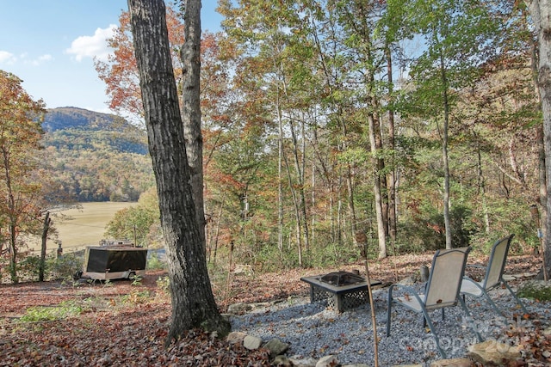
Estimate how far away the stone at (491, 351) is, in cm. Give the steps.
Edges: (467, 348), (521, 357)
Physical span ≈ 35.2 cm
Apparent span = √((521 - 467)² + (357 - 348)²) = 55 px
Focal length ≈ 290 px
Distance from the camera = focal length × physical span / apparent span = 290 × 35.2 / 55 = 185.6 cm
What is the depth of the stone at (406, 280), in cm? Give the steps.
Edges: (398, 281), (414, 281)
Physical span ≈ 24.6 cm
Apparent span = 414 - 398 = 16 px
Distance from the camera = focal length × physical span / apparent span = 290 × 24.6 / 16 = 445.9 cm
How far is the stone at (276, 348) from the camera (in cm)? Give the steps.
Edges: (263, 346), (289, 346)
Physical span ≈ 23.0 cm
Apparent span = 289 - 263 = 26 px
Distance from the camera = focal length × physical span / apparent span = 290 × 23.0 / 26 = 256.5 cm
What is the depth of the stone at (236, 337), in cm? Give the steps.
Edges: (226, 337), (244, 337)
Physical span ≈ 18.0 cm
Apparent span = 244 - 226 = 18 px
Distance from the camera = focal length × physical span / apparent span = 290 × 18.0 / 18 = 290.0 cm
